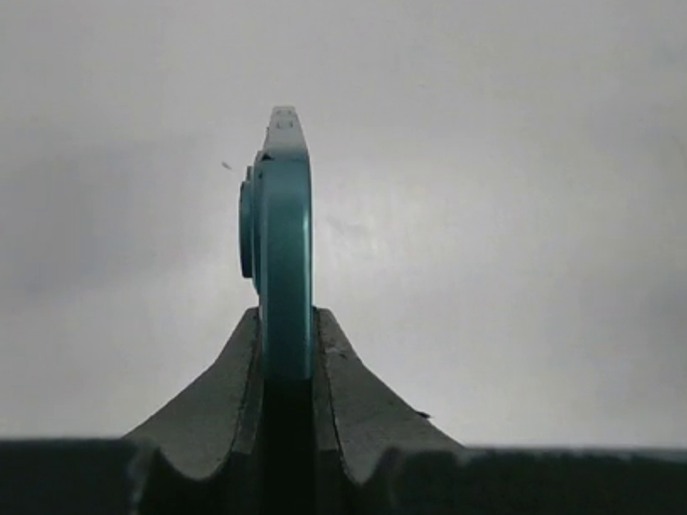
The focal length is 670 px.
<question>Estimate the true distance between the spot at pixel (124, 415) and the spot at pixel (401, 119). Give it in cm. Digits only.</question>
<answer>24.7</answer>
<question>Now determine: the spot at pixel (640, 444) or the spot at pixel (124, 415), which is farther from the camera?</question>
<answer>spot at pixel (640, 444)</answer>
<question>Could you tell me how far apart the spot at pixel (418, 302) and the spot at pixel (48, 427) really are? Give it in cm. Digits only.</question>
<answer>23.5</answer>
